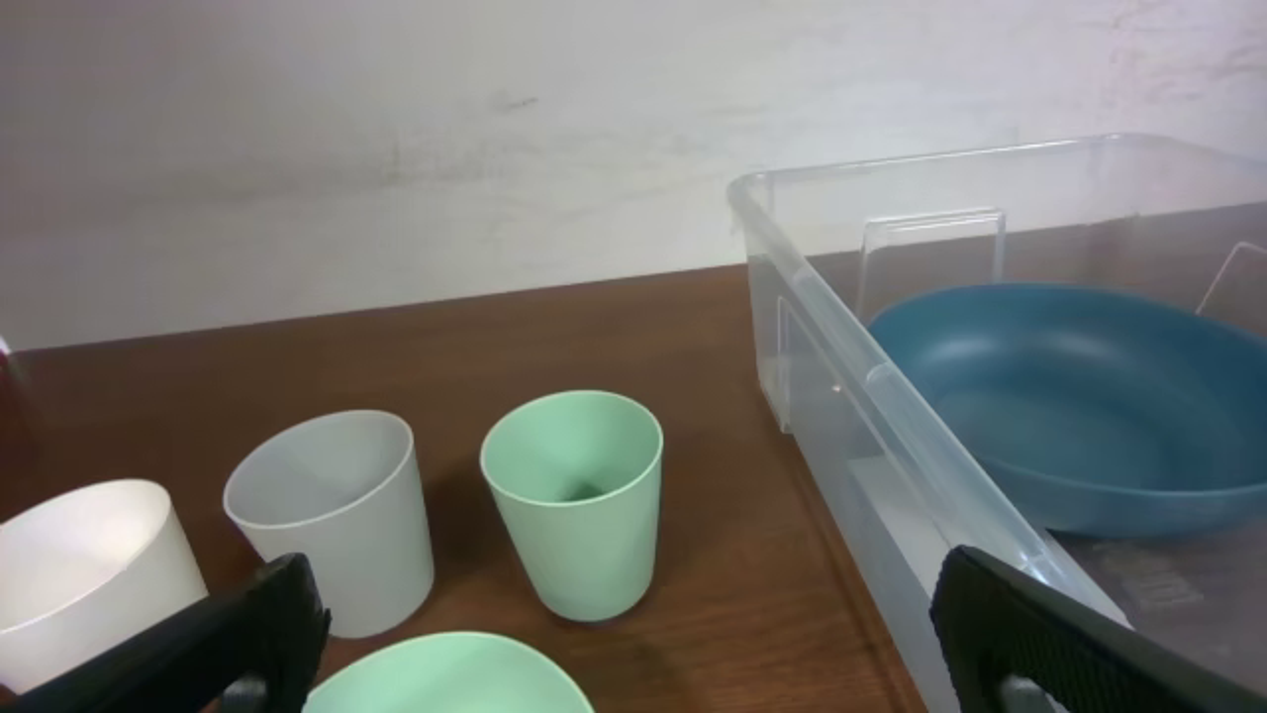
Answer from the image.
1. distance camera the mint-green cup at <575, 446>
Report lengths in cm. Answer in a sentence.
The estimated depth of the mint-green cup at <575, 446> from the camera is 31.5 centimetres.
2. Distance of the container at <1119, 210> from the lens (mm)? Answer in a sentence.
The container at <1119, 210> lies at roughly 418 millimetres from the camera.
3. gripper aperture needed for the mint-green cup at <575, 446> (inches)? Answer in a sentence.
The width across the mint-green cup at <575, 446> works out to 2.5 inches.
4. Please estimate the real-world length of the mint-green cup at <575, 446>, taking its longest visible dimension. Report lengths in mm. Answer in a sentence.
In real life, the mint-green cup at <575, 446> is about 101 millimetres long.
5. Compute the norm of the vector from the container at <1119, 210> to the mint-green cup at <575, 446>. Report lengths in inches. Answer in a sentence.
The distance of the container at <1119, 210> from the mint-green cup at <575, 446> is about 15.3 inches.
